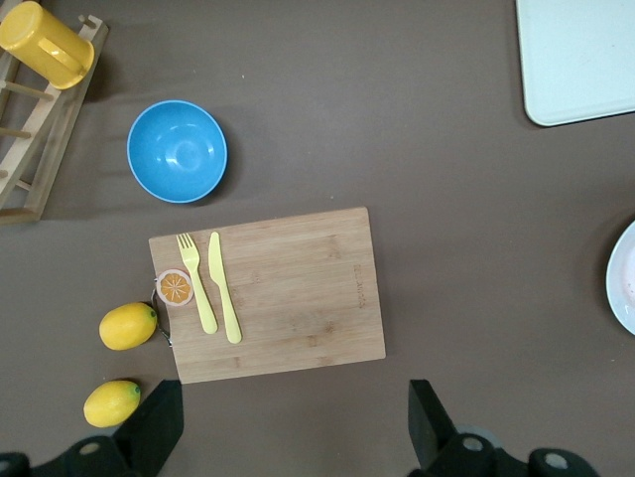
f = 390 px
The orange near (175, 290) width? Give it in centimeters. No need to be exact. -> 6
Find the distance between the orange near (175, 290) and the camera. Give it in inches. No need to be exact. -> 23
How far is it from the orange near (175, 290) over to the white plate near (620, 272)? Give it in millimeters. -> 667
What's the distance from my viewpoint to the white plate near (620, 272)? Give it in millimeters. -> 568
